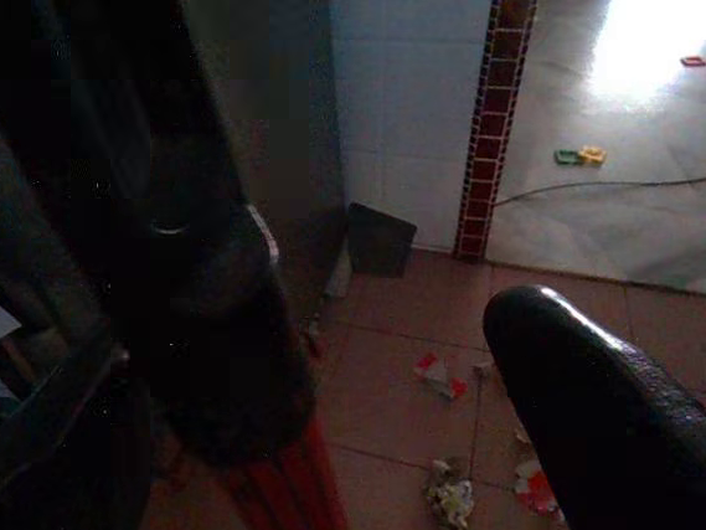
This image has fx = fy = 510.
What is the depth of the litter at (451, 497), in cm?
80.3
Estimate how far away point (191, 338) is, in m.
0.066
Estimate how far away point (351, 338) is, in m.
1.061
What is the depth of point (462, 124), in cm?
101.3
